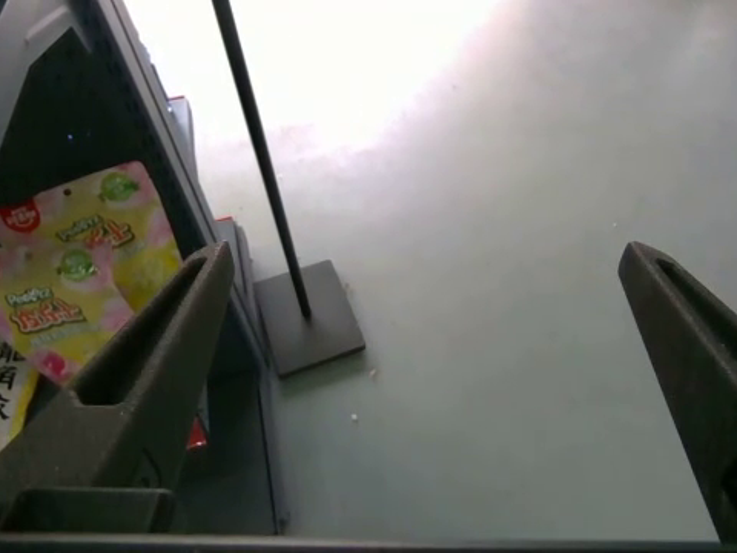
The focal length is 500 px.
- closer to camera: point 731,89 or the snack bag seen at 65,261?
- The snack bag seen at 65,261
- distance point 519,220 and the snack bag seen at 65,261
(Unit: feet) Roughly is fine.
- 4ft
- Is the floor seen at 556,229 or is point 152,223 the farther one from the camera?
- The floor seen at 556,229
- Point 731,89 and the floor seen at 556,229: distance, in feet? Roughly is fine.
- 3ft
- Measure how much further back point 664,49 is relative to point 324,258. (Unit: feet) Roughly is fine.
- 2ft
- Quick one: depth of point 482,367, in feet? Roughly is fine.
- 4ft
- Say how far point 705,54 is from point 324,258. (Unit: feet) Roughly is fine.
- 6ft
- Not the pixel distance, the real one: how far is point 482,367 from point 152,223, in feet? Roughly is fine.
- 3ft
